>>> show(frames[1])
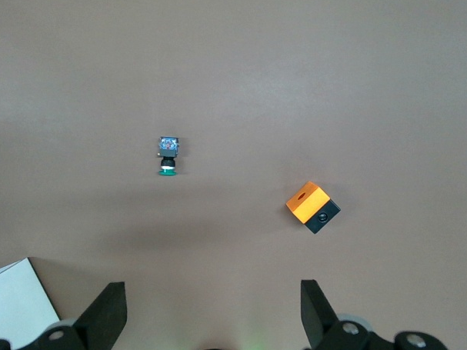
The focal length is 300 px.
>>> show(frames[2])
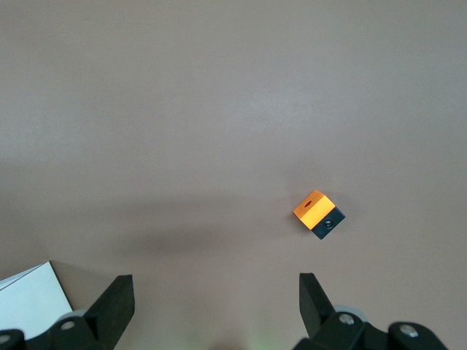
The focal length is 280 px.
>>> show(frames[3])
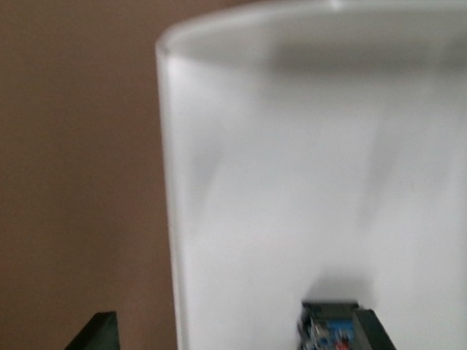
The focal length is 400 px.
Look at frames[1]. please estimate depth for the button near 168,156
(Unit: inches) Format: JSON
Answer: {"estimate_in": 23.8}
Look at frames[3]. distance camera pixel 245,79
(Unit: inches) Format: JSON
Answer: {"estimate_in": 8.7}
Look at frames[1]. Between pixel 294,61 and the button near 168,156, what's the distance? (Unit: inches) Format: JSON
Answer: {"estimate_in": 12.6}
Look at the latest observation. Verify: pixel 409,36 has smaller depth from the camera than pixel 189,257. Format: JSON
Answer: {"estimate": true}
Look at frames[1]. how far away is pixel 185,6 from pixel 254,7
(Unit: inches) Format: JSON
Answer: {"estimate_in": 5.4}
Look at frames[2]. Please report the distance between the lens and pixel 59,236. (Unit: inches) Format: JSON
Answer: {"estimate_in": 26.0}
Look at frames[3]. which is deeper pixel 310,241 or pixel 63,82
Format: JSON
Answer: {"estimate": "pixel 63,82"}
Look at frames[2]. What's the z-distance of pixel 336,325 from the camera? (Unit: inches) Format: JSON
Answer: {"estimate_in": 4.0}
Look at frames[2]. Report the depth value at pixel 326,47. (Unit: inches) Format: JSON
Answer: {"estimate_in": 24.0}
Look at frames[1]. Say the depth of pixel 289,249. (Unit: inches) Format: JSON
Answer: {"estimate_in": 26.1}
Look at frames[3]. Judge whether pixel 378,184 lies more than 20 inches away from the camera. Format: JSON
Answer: {"estimate": false}
